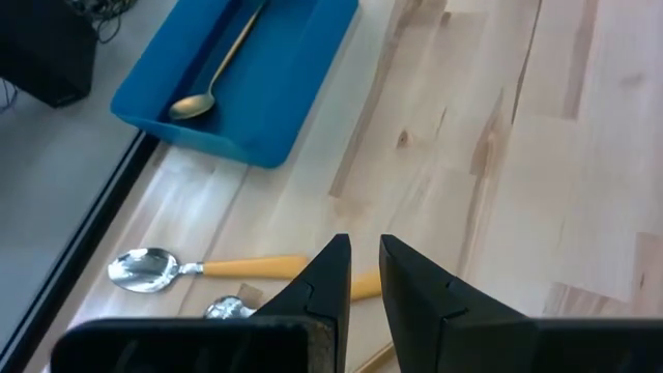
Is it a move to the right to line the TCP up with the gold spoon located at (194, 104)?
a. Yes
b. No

b.

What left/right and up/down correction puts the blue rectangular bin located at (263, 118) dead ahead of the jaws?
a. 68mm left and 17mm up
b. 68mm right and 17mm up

a.

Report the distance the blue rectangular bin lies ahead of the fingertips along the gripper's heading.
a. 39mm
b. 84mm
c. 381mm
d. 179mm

d.

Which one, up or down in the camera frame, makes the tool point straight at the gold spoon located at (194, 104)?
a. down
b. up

b.

